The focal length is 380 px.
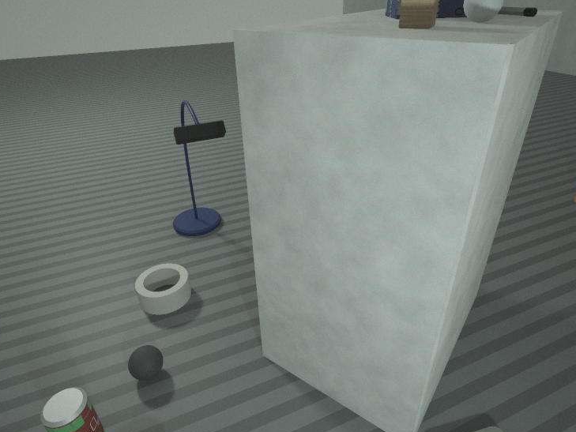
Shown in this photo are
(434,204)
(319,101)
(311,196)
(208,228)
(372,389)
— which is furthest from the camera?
(208,228)

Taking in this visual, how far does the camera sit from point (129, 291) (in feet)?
2.81

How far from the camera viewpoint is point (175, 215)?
1.13 m

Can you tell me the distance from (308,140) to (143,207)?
0.90m

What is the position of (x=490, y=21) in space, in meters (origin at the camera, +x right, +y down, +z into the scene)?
(0.231, -0.223, 0.429)

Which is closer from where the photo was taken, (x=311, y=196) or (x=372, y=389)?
(x=311, y=196)

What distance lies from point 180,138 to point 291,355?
1.382 ft

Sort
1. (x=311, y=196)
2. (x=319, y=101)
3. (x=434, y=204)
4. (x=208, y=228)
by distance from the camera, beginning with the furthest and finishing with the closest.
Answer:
(x=208, y=228)
(x=311, y=196)
(x=319, y=101)
(x=434, y=204)

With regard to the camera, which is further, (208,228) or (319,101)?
(208,228)

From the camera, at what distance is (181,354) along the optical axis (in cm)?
70.5

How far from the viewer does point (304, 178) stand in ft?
1.47

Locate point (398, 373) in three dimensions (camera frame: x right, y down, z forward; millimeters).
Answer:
(145, 206, 500)

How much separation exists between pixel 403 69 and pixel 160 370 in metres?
0.61

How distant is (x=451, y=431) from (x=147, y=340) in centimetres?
54.7

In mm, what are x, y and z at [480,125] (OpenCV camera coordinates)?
(158, -74, 309)

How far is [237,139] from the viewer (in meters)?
1.67

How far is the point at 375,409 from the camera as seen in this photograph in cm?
56.5

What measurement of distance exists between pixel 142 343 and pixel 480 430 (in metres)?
0.59

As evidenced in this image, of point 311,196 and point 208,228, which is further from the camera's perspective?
point 208,228

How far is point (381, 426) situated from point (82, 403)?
1.369ft

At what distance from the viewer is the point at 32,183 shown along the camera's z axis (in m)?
1.35

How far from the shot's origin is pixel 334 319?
0.53 m

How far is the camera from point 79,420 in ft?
1.57
